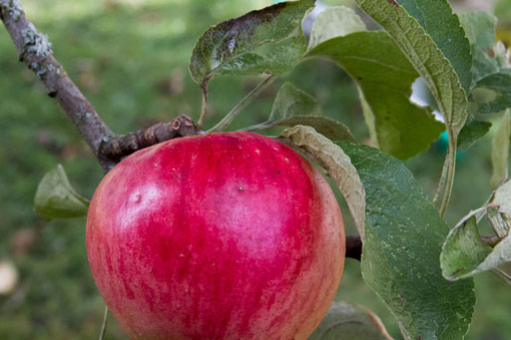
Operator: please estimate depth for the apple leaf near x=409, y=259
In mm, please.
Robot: approximately 270 mm
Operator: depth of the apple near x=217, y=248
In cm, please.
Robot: approximately 27.3 cm
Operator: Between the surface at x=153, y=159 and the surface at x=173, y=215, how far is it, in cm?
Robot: approximately 2.2 cm
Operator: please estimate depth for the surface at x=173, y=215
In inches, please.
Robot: approximately 10.8 in
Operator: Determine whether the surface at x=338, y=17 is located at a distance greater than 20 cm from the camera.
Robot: yes
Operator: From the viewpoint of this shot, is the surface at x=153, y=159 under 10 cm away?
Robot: no
